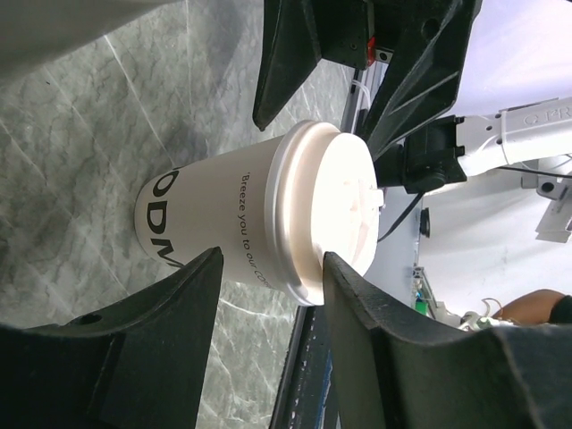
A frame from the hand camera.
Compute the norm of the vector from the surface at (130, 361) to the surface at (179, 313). I'd say 28 millimetres.
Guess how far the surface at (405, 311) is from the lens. About 84 millimetres.
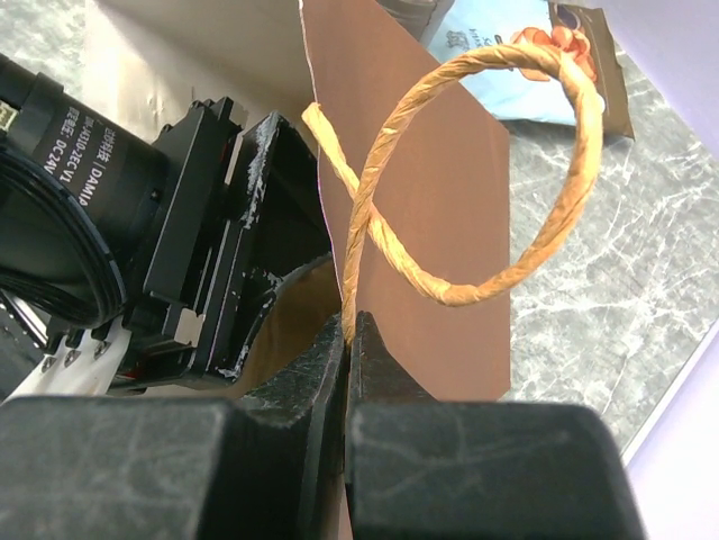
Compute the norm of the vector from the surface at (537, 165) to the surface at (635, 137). I'd say 136 millimetres.
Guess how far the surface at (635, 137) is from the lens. About 538 millimetres.
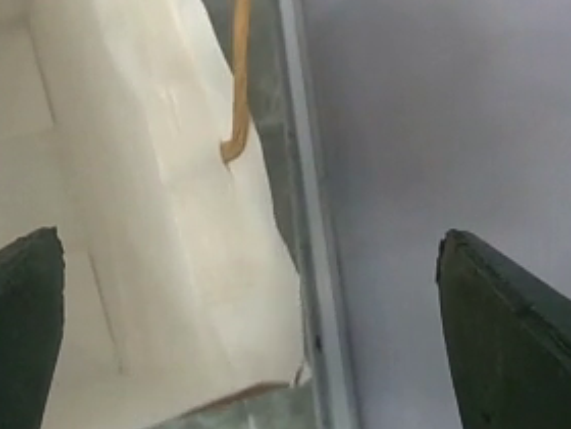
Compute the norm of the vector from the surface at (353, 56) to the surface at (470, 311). I'd say 391 millimetres.
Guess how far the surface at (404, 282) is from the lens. About 462 millimetres.
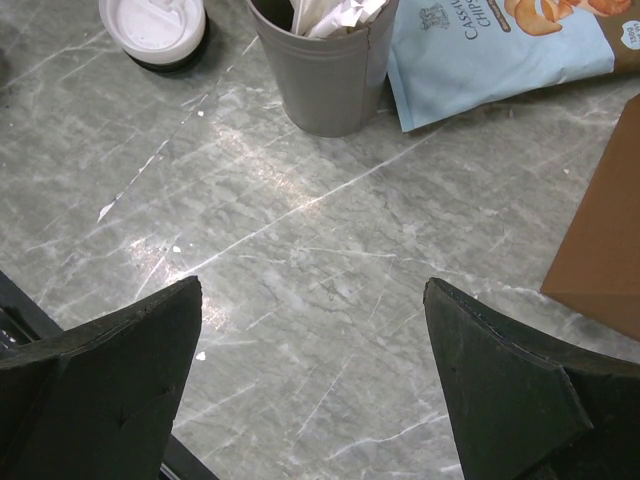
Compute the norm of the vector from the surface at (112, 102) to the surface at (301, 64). I'd say 257 millimetres.
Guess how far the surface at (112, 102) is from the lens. About 414 millimetres.
